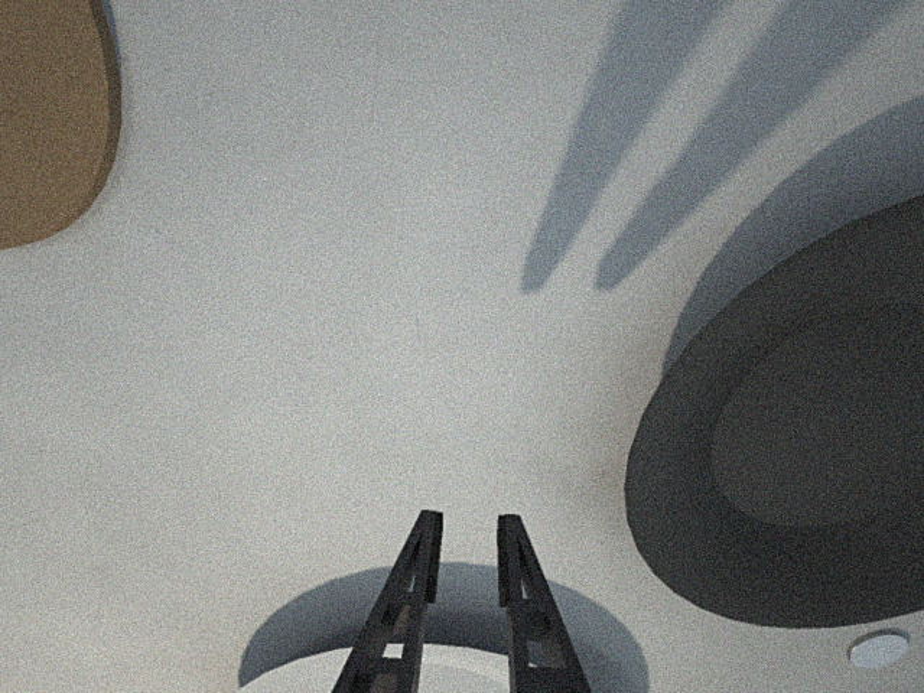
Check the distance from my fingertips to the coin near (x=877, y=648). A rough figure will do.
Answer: 211 mm
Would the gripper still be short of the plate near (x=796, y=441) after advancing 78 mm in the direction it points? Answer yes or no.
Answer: No
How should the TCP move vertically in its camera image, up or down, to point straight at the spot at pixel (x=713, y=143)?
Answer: Up
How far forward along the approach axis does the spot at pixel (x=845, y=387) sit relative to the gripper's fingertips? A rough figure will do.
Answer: 42 mm
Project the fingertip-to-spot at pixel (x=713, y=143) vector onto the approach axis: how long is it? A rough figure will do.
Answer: 45 mm
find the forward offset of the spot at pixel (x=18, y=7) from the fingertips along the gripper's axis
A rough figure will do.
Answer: 34 mm
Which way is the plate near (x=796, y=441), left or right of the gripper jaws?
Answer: Right
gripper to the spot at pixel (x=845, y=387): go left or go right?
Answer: Right
